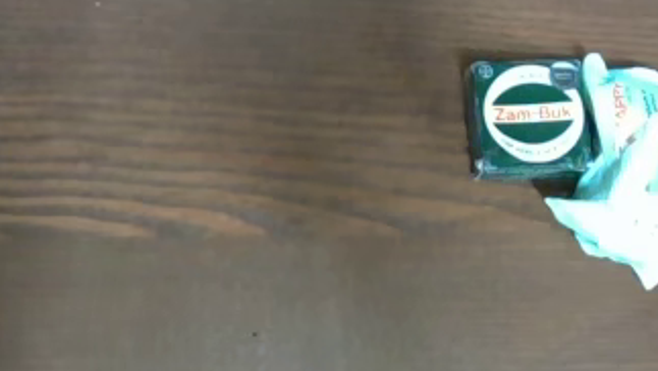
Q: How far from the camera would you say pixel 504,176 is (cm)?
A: Looks like 36 centimetres.
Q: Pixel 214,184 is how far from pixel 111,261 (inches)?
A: Roughly 3 inches.
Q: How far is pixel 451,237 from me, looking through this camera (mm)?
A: Approximately 366 millimetres.
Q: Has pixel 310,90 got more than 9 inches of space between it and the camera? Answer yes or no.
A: Yes
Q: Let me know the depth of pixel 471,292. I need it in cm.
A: 36 centimetres, roughly.
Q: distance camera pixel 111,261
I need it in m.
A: Pixel 111,261 sits about 0.37 metres away.
